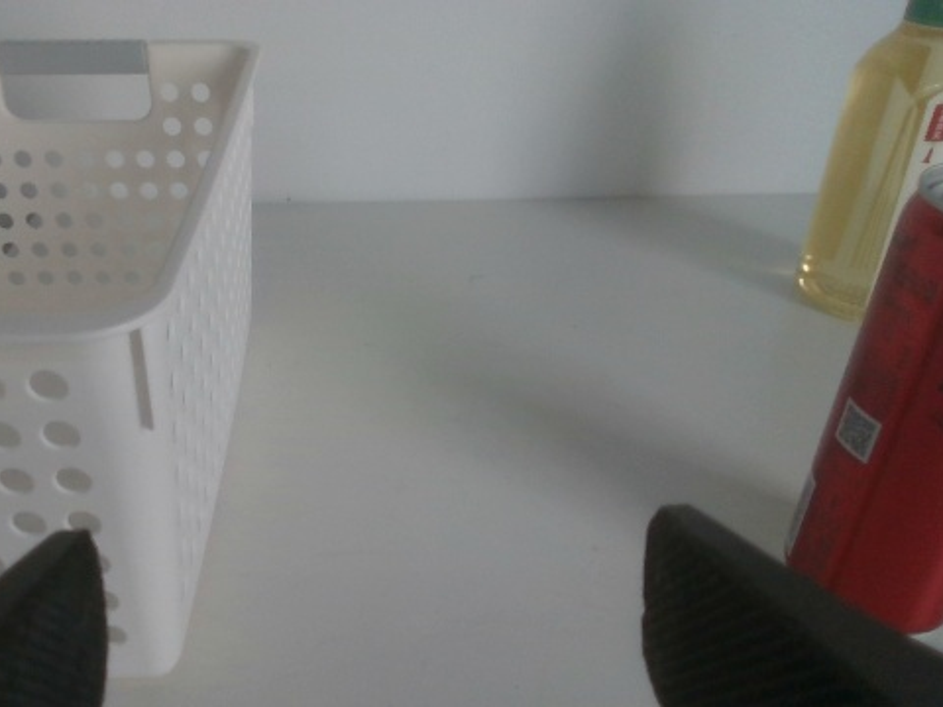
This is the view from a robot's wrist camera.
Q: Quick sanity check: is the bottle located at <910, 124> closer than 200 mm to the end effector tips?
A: Nope
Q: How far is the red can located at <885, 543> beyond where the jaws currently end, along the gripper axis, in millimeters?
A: 133
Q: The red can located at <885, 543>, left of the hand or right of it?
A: right
